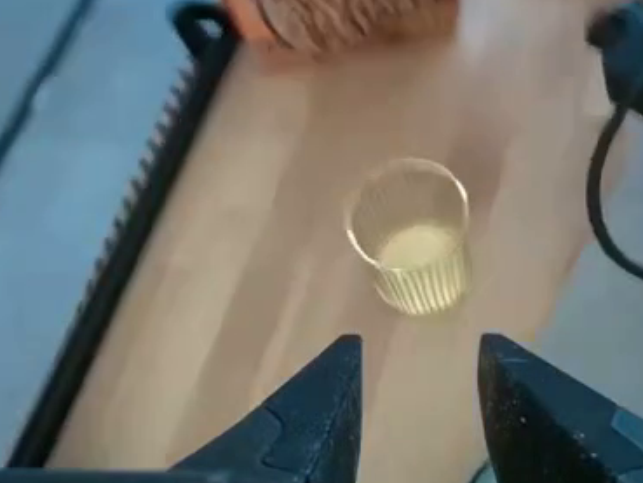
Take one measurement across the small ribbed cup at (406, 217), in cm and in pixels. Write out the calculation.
True size ≈ 12.0 cm
Endpoints: (405, 159), (409, 314)
Size in the image = sqrt((409 - 405)^2 + (314 - 159)^2) = 155 px
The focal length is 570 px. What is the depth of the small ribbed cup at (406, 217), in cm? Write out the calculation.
Depth = focal length * true size / size in the image = 570 * 12.0 / 155 = 44.1 cm
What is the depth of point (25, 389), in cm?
139.5
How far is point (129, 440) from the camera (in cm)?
45.1
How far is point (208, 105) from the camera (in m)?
0.562
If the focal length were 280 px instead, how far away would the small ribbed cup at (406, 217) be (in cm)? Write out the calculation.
Depth = focal length * true size / size in the image = 280 * 12.0 / 155 = 21.7 cm
